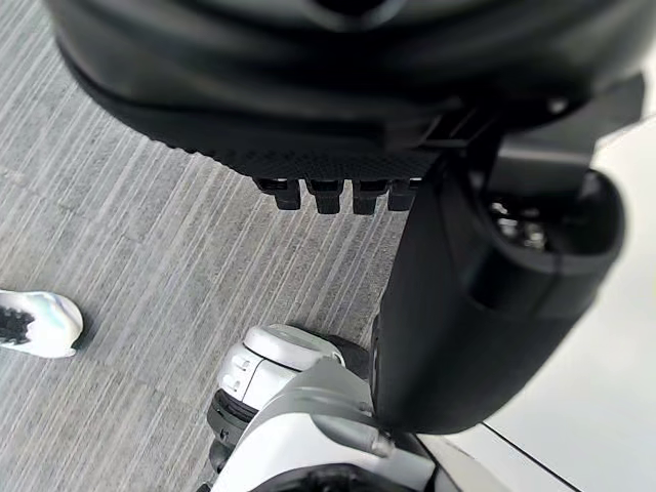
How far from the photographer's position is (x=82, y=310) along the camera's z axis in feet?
1.946

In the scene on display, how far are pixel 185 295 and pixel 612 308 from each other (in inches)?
25.67

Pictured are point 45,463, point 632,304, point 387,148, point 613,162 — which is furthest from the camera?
point 45,463

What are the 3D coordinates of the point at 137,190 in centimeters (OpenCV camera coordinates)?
(-41.4, -14.6, 62.5)

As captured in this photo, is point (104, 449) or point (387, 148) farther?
point (104, 449)

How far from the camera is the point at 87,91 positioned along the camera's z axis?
0.170 ft

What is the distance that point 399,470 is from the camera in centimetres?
9.5

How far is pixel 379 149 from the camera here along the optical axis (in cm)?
5.5

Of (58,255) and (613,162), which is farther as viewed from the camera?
(58,255)

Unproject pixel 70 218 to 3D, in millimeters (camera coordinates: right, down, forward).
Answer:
(-542, -86, 610)

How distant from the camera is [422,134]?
0.051m

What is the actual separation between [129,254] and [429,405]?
2.294 ft

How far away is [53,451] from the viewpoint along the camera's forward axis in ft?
1.835

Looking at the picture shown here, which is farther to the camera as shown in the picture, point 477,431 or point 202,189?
point 202,189

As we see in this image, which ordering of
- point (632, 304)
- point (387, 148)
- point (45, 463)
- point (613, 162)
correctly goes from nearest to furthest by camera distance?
point (387, 148), point (632, 304), point (613, 162), point (45, 463)

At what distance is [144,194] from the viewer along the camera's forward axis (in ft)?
2.049

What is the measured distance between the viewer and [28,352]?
56.4 centimetres

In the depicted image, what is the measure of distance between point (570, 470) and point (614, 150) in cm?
39.5

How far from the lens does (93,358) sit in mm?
584

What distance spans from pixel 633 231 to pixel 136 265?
2.522 feet

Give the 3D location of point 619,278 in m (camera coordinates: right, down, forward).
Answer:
(0.283, 0.017, 0.309)

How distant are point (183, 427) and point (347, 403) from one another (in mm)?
605

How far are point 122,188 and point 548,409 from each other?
2.592 ft
